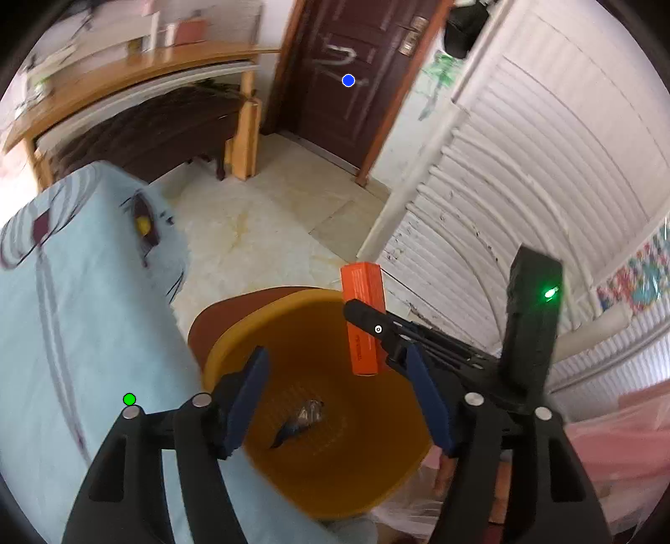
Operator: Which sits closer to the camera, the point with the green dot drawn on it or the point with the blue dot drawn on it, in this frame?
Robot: The point with the green dot drawn on it.
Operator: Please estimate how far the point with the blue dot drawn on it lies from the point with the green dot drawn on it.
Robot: 164.2 cm.
